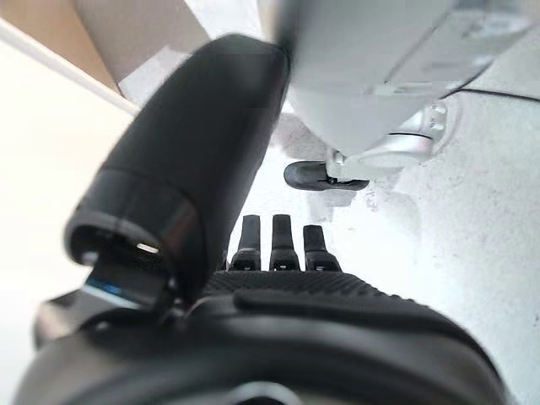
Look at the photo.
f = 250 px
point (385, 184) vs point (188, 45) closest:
point (385, 184)
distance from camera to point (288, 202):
57.3 cm
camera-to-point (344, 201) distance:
55.1 cm
